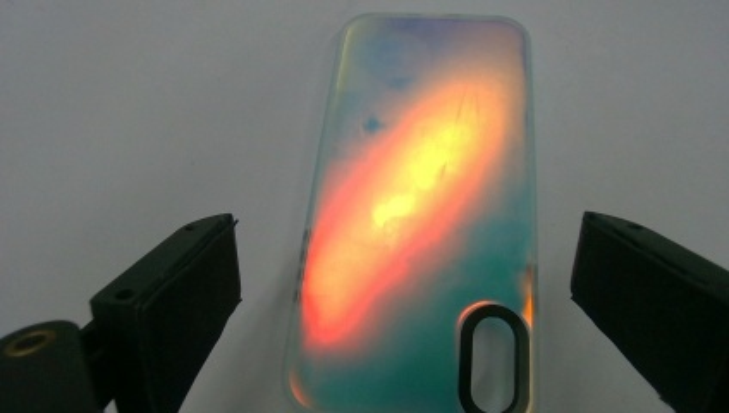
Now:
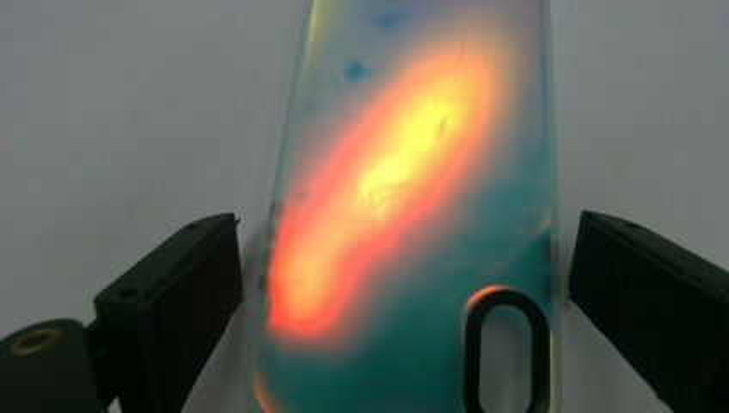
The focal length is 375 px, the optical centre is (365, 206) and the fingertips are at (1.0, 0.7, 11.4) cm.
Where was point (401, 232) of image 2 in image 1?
[410, 256]
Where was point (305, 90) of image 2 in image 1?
[332, 140]
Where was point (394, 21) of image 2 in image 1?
[405, 84]
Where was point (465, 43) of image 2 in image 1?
[461, 104]
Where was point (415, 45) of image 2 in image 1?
[420, 104]
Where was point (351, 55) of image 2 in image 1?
[369, 112]
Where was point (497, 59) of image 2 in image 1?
[488, 116]
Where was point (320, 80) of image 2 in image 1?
[344, 132]
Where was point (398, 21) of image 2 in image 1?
[407, 84]
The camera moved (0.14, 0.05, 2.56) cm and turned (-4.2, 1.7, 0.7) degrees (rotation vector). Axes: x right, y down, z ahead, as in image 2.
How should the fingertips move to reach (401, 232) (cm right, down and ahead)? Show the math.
Match in image 1: (410, 256)
Lens distortion: small
Corrected for the turn = (410, 256) rotated by (4.2, -1.7, -0.7) degrees = (399, 228)
Parallax in y = 228 - 232 = -4 px, too small to triangulate
Depth by eye ~ 10.5 cm
Right of the camera = (x - centre x) * depth / focal length = (401 - 365) * 10.5 / 375 = 1.0 cm
Down from the camera = (y - centre y) * depth / focal length = (232 - 206) * 10.5 / 375 = 0.7 cm
From the fingertips = (right, down, depth) - fingertips = (1.0, 0.7, 10.5) - (1.0, 0.7, 11.4) = (0.0, 0.0, -0.9) cm
Between the fingers? yes
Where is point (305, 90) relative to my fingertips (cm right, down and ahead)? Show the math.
Match in image 1: (332, 140)
Lens distortion: small
Corrected for the turn = (332, 140) rotated by (4.2, -1.7, -0.7) degrees = (319, 111)
Parallax in y = 111 - 90 = 21 px
Pixels from centre = 111 - 206 = -95 px
Depth = (focal length * move down - pixels from centre * move ahead) / parallax = (375 * 0.05 - (-95) * 2.56) / 21 = (18.75 - (-243.2)) / 21 = 261.95 / 21 = 12.5 cm
Right of the camera = (x - centre x) * depth / focal length = (305 - 365) * 12.5 / 375 = -2.0 cm
Down from the camera = (y - centre y) * depth / focal length = (90 - 206) * 12.5 / 375 = -3.9 cm
From the fingertips = (right, down, depth) - fingertips = (-2.0, -3.9, 12.5) - (1.0, 0.7, 11.4) = (-3.0, -4.6, 1.1) cm
Between the fingers? no
